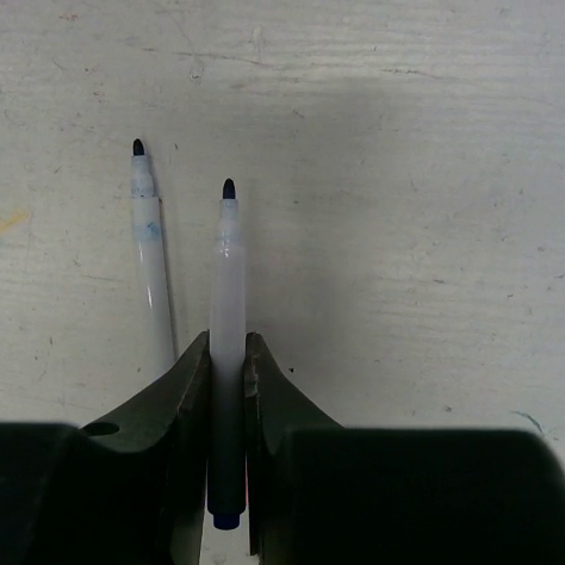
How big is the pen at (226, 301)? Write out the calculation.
Physical span: about 9.4 cm
Opposite edges: (226, 179), (226, 528)
Apparent span = 528 - 179 = 349 px
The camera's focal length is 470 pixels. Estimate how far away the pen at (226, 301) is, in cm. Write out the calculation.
Distance from the camera = focal length * physical span / apparent span = 470 * 9.4 / 349 = 12.7 cm
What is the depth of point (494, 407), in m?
0.15
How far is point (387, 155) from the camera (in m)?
0.13
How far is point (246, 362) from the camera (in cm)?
12.1
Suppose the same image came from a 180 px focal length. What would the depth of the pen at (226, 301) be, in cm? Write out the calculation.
Distance from the camera = focal length * physical span / apparent span = 180 * 9.4 / 349 = 4.8 cm
